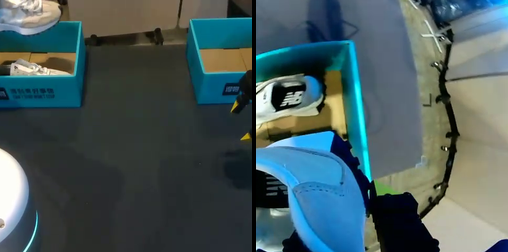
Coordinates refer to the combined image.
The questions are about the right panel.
> camera to the spot at (303, 100) distance pls
(Unit: m) Use a full sentence.
Looking through the camera, the spot at (303, 100) is about 0.201 m away.
> Please report the distance between the lens and the spot at (283, 104). (Unit: m) Use a full sentence.
From where the picture was taken, the spot at (283, 104) is about 0.240 m away.
> how far apart the spot at (323, 30) and the spot at (283, 104)
(Unit: m) Use a full sentence.
The spot at (323, 30) and the spot at (283, 104) sit about 0.236 m from each other.
> For the spot at (403, 52) and the spot at (323, 30), whose distance to the camera is larger? Use a full sentence.
Between the spot at (403, 52) and the spot at (323, 30), the more distant from the lens is the spot at (403, 52).
> Which is the more faraway one, the spot at (411, 96) or the spot at (434, 25)? Use a full sentence.
In terms of distance to the camera, between the spot at (411, 96) and the spot at (434, 25) the larger belongs to the spot at (434, 25).
